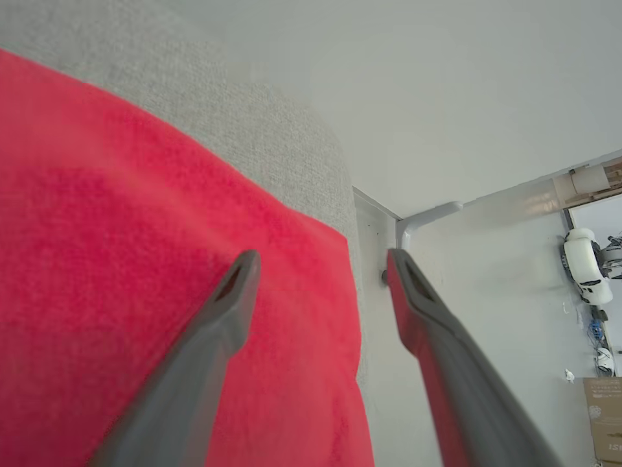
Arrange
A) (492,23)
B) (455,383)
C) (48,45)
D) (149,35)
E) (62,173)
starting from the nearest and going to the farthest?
(455,383) < (62,173) < (48,45) < (149,35) < (492,23)

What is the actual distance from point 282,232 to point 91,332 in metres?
0.077

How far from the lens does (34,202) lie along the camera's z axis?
8.7 cm

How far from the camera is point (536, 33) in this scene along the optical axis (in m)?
0.477

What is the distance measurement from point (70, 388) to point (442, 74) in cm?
60.0

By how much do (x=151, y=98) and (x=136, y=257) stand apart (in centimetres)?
12.8

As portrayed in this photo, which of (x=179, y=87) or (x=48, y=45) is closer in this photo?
(x=48, y=45)

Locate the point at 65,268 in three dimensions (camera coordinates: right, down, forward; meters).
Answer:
(-0.072, 0.010, 0.092)

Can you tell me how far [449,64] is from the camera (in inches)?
19.78

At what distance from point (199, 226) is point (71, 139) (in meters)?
0.047

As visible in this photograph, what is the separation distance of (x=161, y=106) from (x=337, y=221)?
0.158 metres

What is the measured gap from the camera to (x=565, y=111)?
0.578 m

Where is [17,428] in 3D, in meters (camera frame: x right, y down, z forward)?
(-0.072, 0.048, 0.074)

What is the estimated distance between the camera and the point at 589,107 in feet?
1.860

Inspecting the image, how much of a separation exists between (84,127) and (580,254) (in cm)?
338.4

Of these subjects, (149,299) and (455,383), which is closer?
(455,383)

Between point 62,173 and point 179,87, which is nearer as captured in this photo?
point 62,173

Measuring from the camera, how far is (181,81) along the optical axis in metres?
0.208

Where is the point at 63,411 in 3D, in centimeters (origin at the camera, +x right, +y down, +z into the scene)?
(-6.6, 4.7, 8.2)

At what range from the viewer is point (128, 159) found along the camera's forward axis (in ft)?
0.347

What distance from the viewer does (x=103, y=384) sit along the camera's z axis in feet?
0.296

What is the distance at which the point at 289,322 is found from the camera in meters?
0.131

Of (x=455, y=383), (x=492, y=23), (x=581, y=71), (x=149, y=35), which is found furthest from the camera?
(x=581, y=71)
